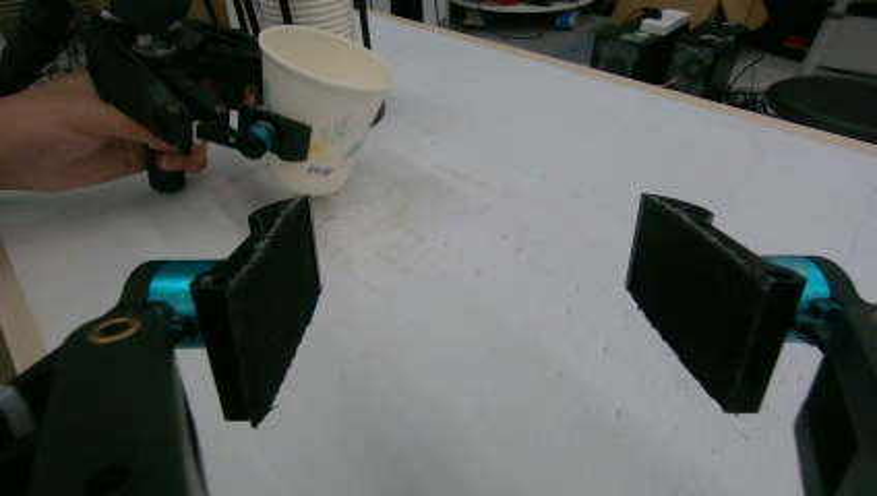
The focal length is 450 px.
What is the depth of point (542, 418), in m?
0.19
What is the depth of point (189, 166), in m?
0.31
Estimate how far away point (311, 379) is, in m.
0.21
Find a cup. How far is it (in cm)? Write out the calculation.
Position in the image: (342, 98)
Opposite edges: (262, 87), (365, 135)
Size in the image = sqrt((365 - 262)^2 + (135 - 87)^2) = 114 px
Physical size: about 6.3 cm
Distance = focal length * physical size / size in the image = 450 * 6.3 / 114 = 24.9 cm
